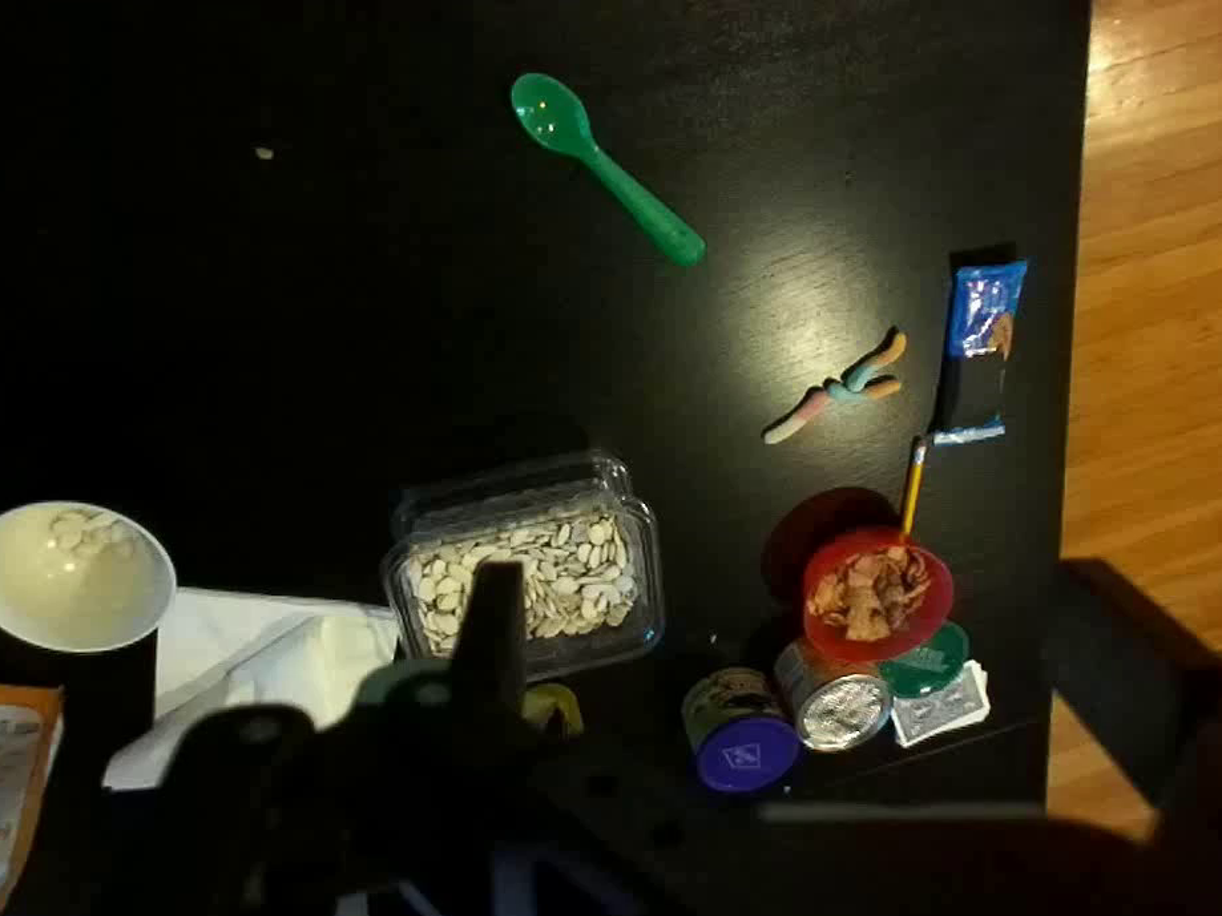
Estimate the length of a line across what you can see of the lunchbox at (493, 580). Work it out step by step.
True size ≈ 18.9 cm
Endpoints: (389, 604), (659, 543)
Apparent size = √((659 − 389)² + (604 − 543)²) = 277 px
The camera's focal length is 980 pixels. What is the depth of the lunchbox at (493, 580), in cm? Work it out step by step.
Depth = focal length × true size ÷ apparent size = 980 × 18.9 ÷ 277 = 66.9 cm
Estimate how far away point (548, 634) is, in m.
0.706
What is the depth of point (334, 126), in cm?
54.4
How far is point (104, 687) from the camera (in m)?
0.720
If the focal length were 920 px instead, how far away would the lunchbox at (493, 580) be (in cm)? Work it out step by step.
Depth = focal length × true size ÷ apparent size = 920 × 18.9 ÷ 277 = 62.8 cm
